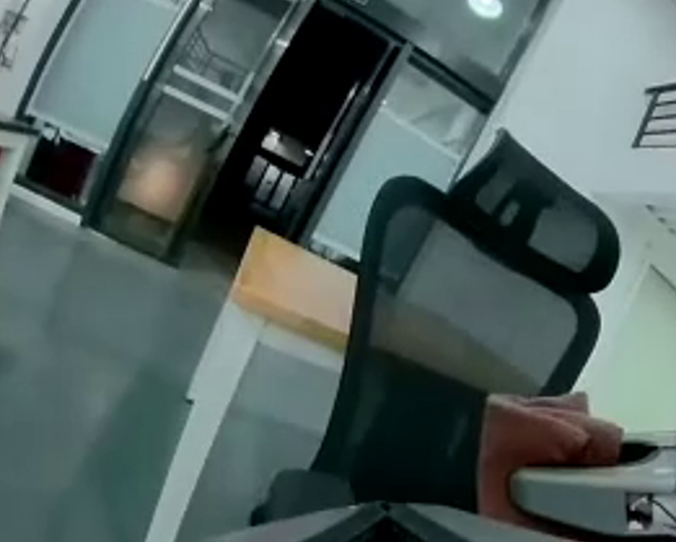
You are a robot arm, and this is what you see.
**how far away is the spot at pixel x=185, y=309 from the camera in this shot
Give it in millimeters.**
2344 millimeters

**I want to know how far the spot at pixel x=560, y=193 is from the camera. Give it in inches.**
22.8 inches

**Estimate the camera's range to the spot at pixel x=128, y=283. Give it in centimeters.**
228.6 centimeters

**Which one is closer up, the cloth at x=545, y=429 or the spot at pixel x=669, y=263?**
the cloth at x=545, y=429

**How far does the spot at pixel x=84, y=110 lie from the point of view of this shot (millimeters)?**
2711 millimeters

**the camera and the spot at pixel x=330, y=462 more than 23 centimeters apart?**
yes

